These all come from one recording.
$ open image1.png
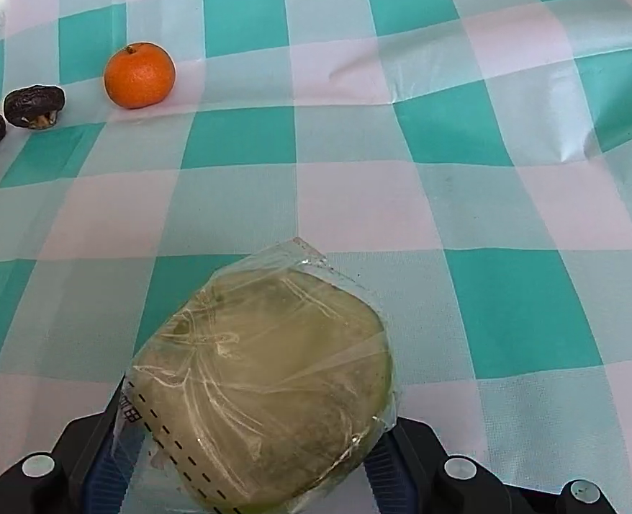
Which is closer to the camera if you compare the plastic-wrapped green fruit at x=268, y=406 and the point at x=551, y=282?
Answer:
the plastic-wrapped green fruit at x=268, y=406
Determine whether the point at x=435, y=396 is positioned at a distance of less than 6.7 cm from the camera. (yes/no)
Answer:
no
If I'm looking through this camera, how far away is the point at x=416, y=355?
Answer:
~14.2 cm
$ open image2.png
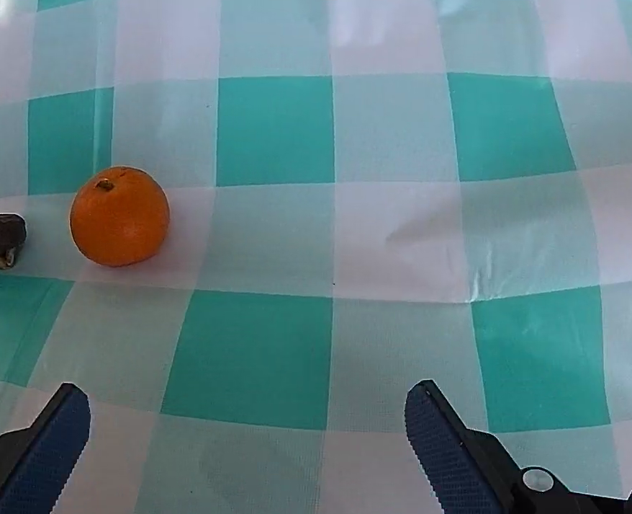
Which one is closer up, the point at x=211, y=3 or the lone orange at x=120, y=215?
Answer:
the lone orange at x=120, y=215
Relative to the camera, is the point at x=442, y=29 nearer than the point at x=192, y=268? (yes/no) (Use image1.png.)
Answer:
no
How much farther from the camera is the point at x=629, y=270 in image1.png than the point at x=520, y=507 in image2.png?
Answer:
10.1 cm
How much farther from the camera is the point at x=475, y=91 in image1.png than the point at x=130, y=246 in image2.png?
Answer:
5.6 cm
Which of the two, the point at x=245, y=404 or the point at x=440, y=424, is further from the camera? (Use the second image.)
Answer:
the point at x=245, y=404
